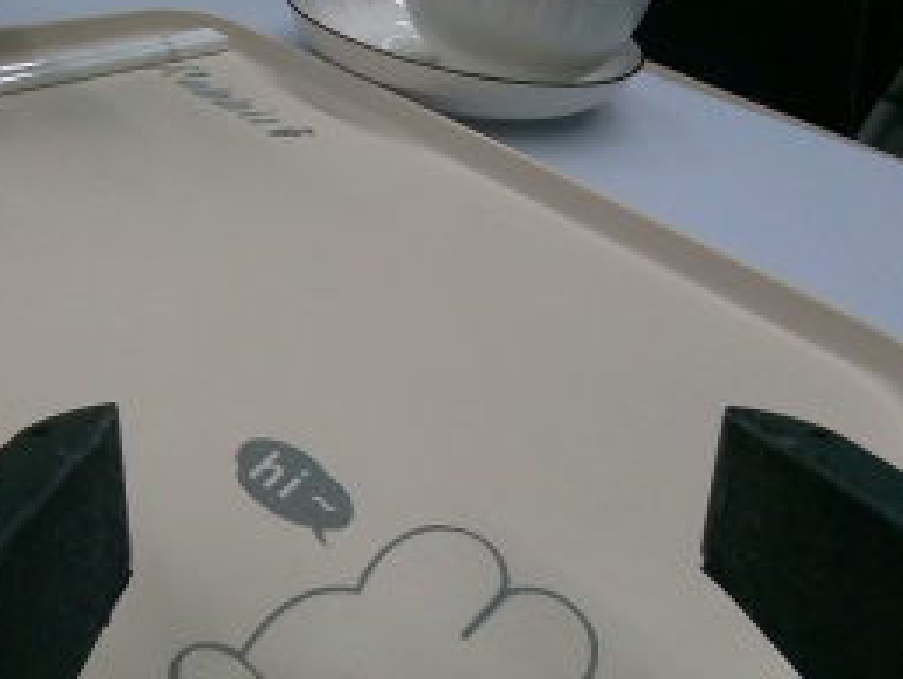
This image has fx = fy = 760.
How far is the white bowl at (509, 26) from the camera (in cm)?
33.2
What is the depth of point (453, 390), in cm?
21.0
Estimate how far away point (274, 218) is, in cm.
26.5
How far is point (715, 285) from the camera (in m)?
0.26
